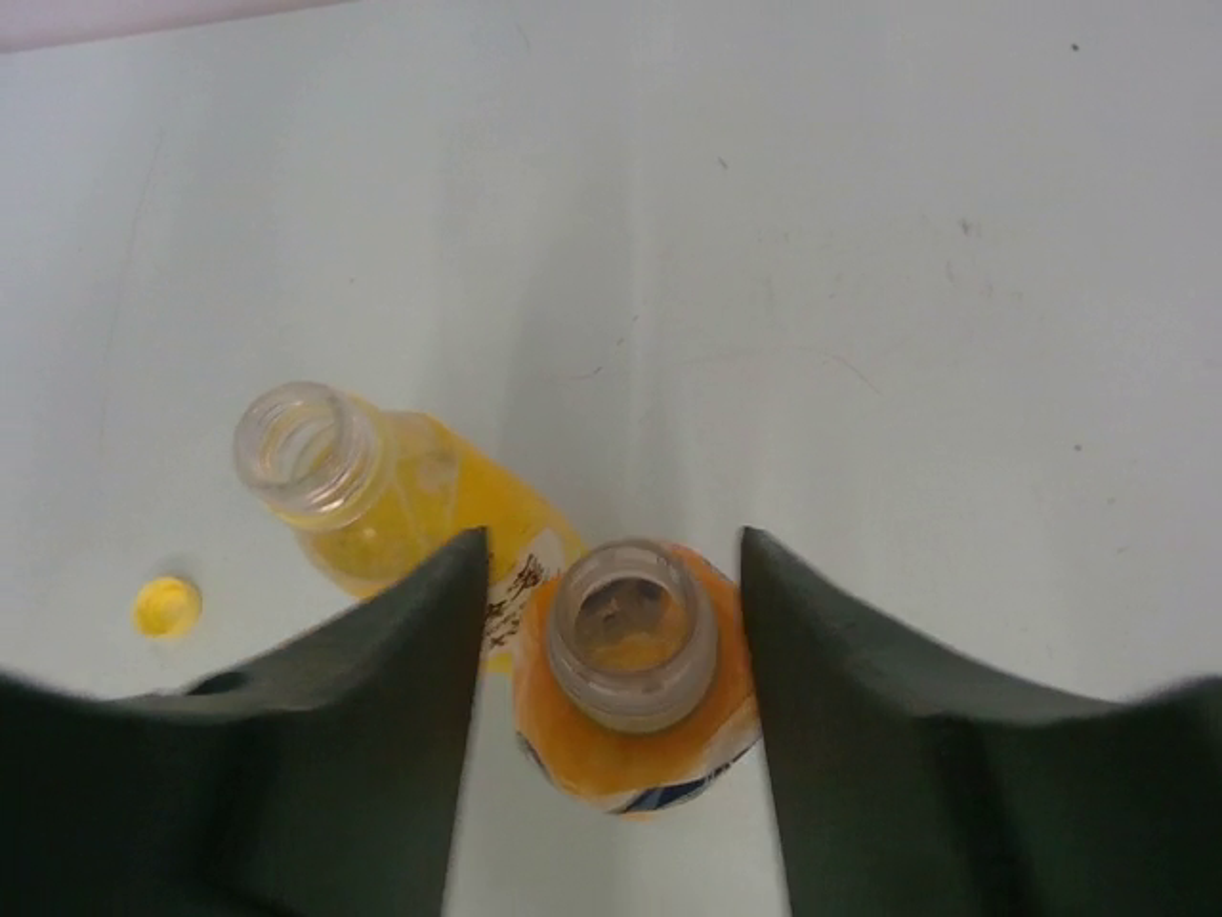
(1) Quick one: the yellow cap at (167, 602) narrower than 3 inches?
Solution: yes
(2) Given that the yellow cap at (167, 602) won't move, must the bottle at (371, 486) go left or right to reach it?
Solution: left
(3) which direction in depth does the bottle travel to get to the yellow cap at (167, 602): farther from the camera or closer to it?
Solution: farther
